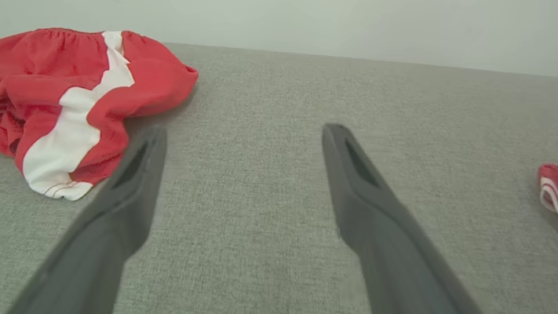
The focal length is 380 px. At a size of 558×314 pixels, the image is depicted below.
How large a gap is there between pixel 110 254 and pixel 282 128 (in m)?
0.245

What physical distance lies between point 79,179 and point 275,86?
0.653ft

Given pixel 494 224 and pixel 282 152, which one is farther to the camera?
pixel 282 152

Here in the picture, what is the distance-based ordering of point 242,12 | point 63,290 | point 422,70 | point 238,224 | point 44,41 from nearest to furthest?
1. point 63,290
2. point 238,224
3. point 44,41
4. point 422,70
5. point 242,12

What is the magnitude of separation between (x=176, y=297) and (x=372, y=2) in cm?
53.3

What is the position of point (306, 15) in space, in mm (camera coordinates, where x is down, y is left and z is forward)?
(-226, -44, 599)

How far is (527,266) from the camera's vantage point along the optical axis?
9.08 inches

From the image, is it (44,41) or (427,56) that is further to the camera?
(427,56)

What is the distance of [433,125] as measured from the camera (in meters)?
0.332

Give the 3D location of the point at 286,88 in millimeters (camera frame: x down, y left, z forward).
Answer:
(-67, -7, 370)

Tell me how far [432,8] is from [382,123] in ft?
1.180

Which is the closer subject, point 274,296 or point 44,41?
point 274,296

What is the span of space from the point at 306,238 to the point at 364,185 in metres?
0.147

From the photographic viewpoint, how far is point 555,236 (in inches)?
9.77

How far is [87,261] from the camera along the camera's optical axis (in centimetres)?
6.6

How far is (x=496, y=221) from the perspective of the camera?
0.829 ft

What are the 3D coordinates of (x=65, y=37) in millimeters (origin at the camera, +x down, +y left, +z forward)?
(-126, 224, 371)

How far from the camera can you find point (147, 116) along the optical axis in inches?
12.22

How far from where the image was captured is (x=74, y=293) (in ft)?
0.199

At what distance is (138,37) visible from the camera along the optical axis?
1.246 ft

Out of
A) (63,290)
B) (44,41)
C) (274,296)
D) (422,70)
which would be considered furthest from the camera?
(422,70)

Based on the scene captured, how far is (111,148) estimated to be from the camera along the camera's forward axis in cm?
25.2

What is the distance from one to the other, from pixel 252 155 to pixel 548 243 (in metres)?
0.192
